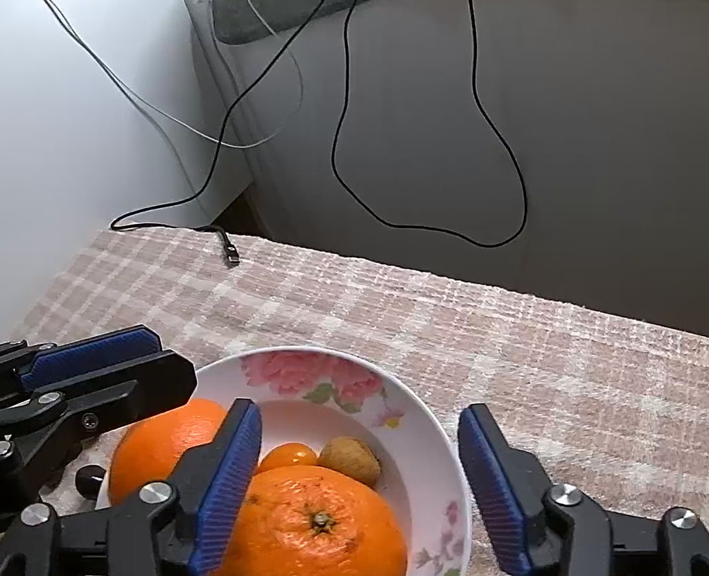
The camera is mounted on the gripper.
> Give the pixel coordinates of the floral white bowl.
354,374
> Locate the brown kiwi and estimate the distance from the camera (millimeters).
351,461, 171 mm
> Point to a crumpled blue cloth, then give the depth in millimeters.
Not in view
